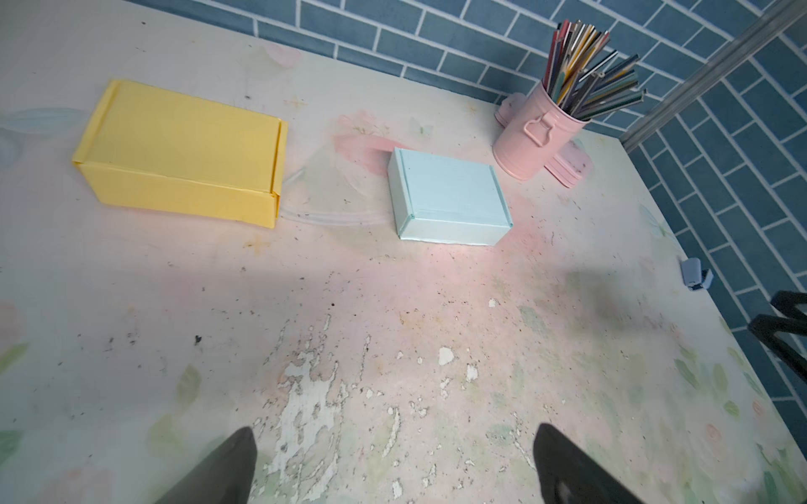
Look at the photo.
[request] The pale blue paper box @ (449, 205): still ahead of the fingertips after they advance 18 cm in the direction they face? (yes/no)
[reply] Yes
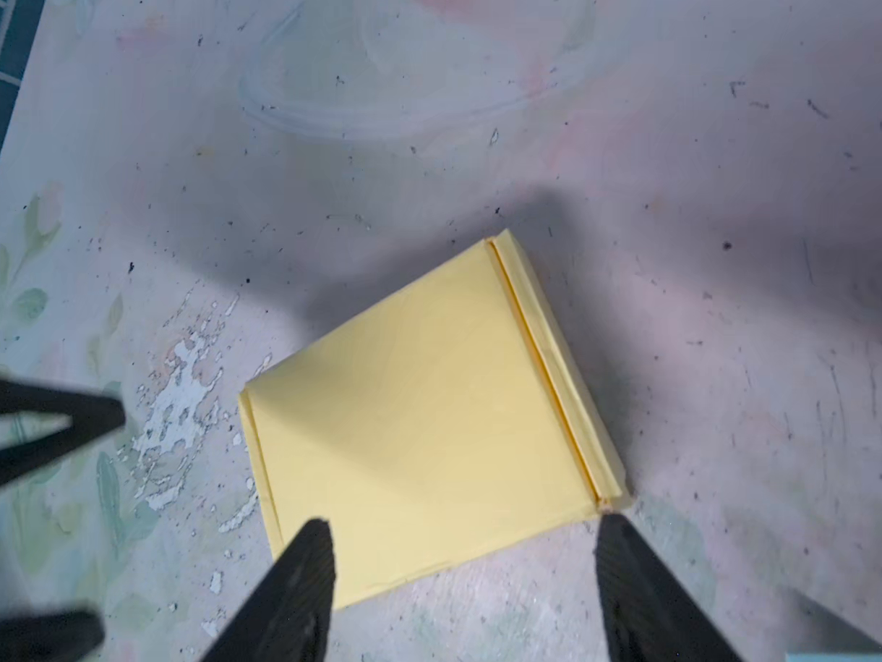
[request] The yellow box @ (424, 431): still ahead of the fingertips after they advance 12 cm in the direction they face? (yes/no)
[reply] No
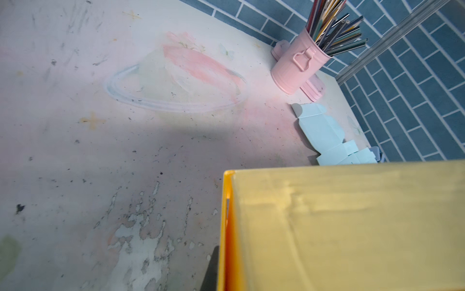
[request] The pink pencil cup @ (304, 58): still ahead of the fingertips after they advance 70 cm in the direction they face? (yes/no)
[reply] No
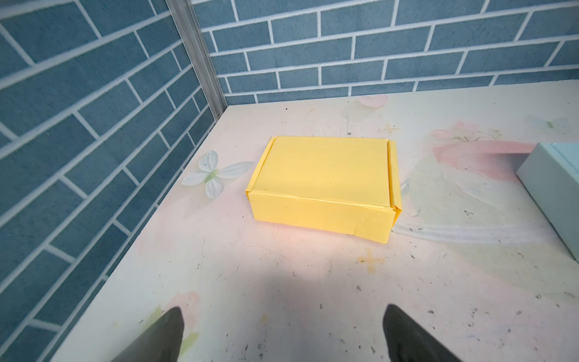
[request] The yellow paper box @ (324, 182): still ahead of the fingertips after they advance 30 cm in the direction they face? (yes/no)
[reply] No
